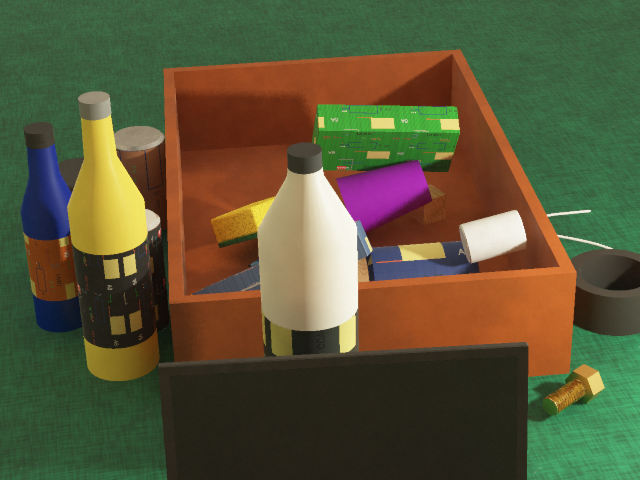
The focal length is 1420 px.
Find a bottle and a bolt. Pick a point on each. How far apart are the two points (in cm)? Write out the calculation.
Bottle: at (111, 254), depth ≈ 139.4 cm
Bolt: at (575, 390), depth ≈ 139.4 cm
Offset across the image ≈ 47.4 cm
Depth offset = 139.4 - 139.4 = 0.0 cm
Distance = √(offset across the image² + depth offset²) = √(47.4² + 0.0²) = 47.4 cm
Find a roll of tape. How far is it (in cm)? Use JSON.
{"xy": [603, 303], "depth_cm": 150.0}
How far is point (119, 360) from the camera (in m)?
1.455
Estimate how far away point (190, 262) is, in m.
1.671
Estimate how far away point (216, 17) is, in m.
2.398
